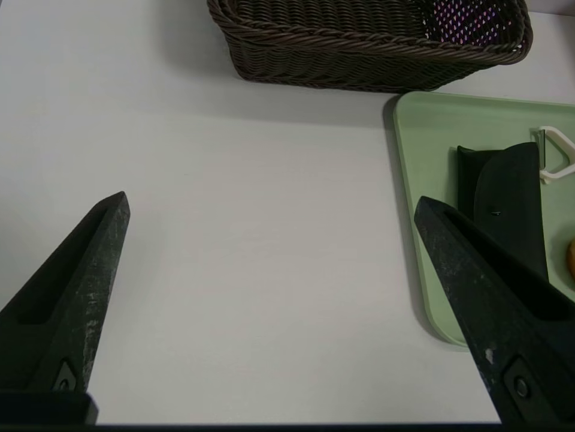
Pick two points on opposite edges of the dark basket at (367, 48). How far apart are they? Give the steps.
Physical span ≈ 27.1 cm
Edge pixels: (228, 46), (530, 46)
Apparent span = 530 - 228 = 302 px
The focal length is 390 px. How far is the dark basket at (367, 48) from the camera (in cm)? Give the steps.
Distance from the camera = focal length · physical span / apparent span = 390 · 27.1 / 302 = 35.0 cm
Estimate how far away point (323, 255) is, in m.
0.35
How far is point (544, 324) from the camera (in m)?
0.07
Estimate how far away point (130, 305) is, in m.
0.31
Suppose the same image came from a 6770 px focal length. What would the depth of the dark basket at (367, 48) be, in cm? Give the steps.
Distance from the camera = focal length · physical span / apparent span = 6770 · 27.1 / 302 = 607.5 cm
